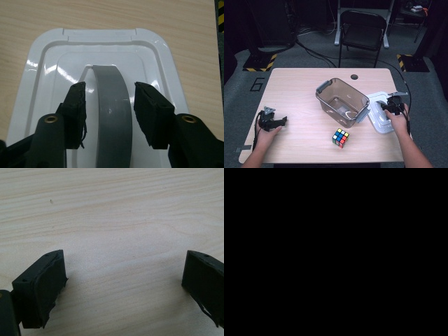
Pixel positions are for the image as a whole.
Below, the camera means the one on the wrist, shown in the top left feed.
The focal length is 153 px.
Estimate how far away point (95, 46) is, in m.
0.187
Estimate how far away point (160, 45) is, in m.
0.184
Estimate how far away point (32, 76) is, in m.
0.163
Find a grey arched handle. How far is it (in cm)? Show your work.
Position in the image: (113, 105)
Edges: (99, 117), (131, 116)
Size in pixels = sqrt((131 - 99)**2 + (117 - 116)**2) = 32 px
Real size ~ 2.3 cm
Distance = focal length * real size / size in pixels = 153 * 2.3 / 32 = 11.0 cm
